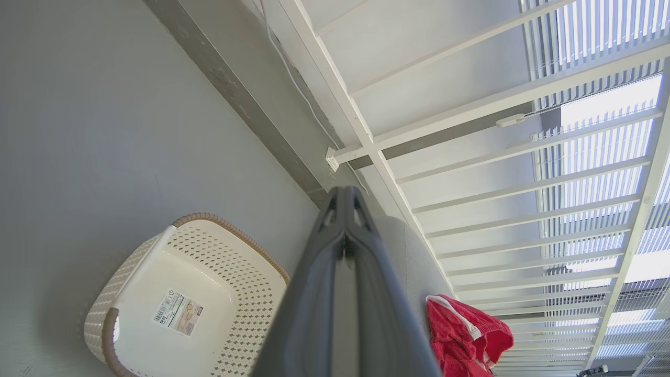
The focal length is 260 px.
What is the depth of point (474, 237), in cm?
119.1
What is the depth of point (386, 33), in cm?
84.9
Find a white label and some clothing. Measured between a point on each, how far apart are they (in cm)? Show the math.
White label: at (178, 314), depth ≈ 43.6 cm
Clothing: at (471, 341), depth ≈ 50.9 cm
Gap in the image plane ≈ 56.2 cm
Depth gap = 50.9 - 43.6 = 7.3 cm
Straight-line distance = √(gap in the image plane² + depth gap²) = √(56.2² + 7.3²) = 56.7 cm
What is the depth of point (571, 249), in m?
1.11
